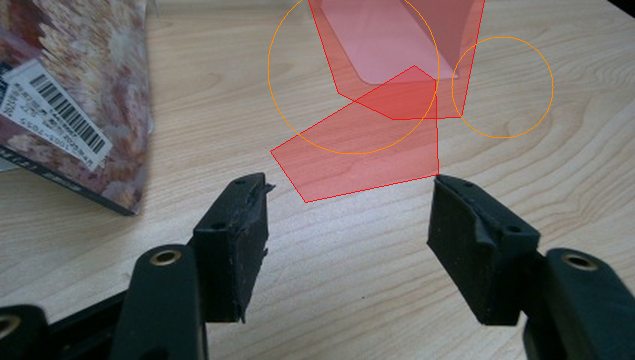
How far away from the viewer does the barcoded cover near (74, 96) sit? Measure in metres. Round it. 0.13 m
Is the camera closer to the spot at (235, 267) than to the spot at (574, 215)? Yes
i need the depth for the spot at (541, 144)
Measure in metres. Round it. 0.23 m
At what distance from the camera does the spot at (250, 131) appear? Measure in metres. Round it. 0.19 m
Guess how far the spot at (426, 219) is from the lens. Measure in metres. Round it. 0.18 m
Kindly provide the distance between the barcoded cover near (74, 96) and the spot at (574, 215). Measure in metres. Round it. 0.27 m
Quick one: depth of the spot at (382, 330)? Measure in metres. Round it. 0.14 m
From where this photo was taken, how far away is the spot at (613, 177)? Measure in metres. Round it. 0.23 m
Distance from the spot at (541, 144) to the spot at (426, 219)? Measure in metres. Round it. 0.12 m
